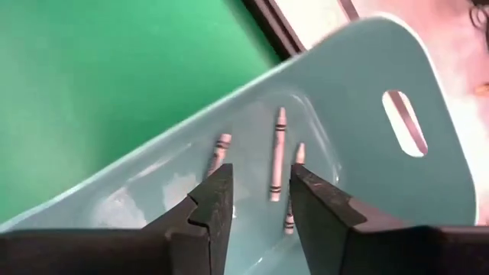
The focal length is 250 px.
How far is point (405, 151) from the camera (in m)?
0.206
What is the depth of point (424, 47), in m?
0.156
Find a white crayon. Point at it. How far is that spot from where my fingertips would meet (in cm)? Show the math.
Where the fingertips would meet: pixel (266, 179), depth ≈ 10.9 cm
White crayon: pixel (276, 188), depth ≈ 24.7 cm
Forward = object depth − fingertip depth = 24.7 − 10.9 = 13.8 cm
Right of the fingertips ≈ 2.4 cm
Down from the fingertips ≈ 3.3 cm
Straight-line distance = √(forward² + right² + down²) = √(13.8² + 2.4² + 3.3²) = 14.4 cm
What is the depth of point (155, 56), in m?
0.213
